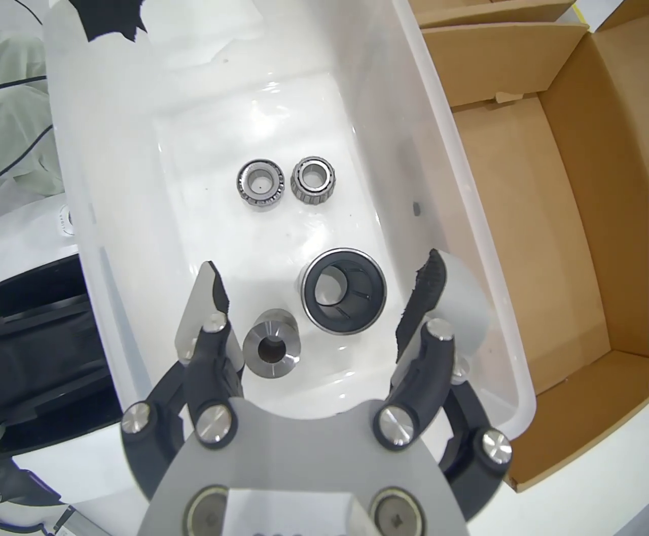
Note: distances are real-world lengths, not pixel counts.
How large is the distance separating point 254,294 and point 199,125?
0.501 feet

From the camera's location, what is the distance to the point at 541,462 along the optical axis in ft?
0.50

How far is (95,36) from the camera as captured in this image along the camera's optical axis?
12.7 cm

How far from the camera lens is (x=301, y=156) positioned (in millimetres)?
211

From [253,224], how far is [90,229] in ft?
0.36

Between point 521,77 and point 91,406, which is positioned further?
point 91,406

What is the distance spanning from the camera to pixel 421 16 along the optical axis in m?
0.15

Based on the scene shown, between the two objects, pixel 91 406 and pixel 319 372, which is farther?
pixel 91 406

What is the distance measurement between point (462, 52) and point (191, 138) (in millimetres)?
225

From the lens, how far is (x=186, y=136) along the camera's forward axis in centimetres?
20.4

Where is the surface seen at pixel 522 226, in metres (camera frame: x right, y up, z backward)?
(0.196, 0.030, -0.222)

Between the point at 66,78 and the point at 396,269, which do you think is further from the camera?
the point at 396,269

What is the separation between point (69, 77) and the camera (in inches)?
4.64

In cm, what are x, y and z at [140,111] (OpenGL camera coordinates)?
(-15.1, 12.4, -19.6)

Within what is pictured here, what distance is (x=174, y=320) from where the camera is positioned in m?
0.19

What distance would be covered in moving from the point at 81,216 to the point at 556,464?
325 millimetres

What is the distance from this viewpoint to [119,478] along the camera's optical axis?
380 mm

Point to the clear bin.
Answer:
(456, 203)

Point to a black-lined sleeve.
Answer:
[342, 296]
